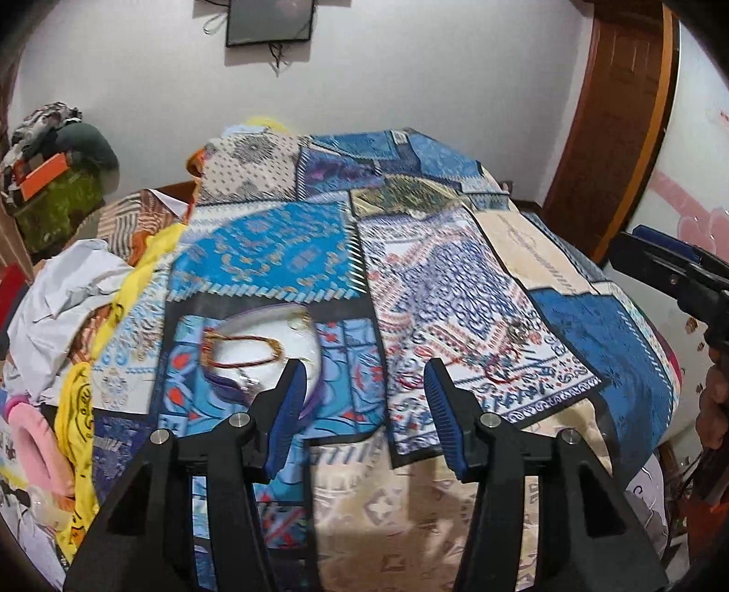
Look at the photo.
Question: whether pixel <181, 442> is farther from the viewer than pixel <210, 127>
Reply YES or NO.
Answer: NO

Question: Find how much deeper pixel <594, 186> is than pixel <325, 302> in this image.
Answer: 1054 mm

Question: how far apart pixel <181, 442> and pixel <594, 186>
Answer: 2200 mm

